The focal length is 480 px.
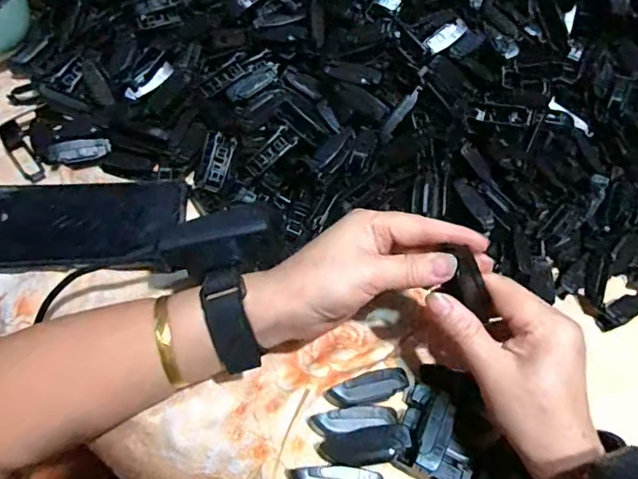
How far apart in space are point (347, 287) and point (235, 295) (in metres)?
0.07

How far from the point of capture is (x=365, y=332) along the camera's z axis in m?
0.37

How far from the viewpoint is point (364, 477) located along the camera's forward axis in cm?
30.2

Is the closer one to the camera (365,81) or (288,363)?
(288,363)

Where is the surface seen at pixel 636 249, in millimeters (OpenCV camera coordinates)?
(275, 7, 424)

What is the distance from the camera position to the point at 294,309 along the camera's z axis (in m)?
0.28

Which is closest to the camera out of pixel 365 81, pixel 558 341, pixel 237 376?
pixel 558 341

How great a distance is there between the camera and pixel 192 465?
0.32 meters

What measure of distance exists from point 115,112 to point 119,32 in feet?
0.31

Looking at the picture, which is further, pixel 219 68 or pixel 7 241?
pixel 219 68

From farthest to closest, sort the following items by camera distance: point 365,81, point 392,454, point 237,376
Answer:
1. point 365,81
2. point 237,376
3. point 392,454

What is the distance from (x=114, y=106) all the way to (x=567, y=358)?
0.39 m

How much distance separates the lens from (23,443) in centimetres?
26.4

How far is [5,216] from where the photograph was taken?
0.37m

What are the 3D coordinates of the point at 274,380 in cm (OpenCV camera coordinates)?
(-3.1, 9.6, 34.0)

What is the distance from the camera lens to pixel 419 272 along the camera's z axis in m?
0.28

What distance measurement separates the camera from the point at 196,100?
41.0 centimetres

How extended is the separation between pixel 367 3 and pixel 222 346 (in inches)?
12.08

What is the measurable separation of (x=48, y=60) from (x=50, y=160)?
0.11 metres

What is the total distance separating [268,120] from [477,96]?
0.608 ft

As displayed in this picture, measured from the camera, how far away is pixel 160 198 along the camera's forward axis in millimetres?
387

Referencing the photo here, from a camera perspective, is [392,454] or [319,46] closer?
[392,454]

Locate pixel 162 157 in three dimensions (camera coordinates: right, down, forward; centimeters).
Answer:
(-13.6, -7.2, 40.6)
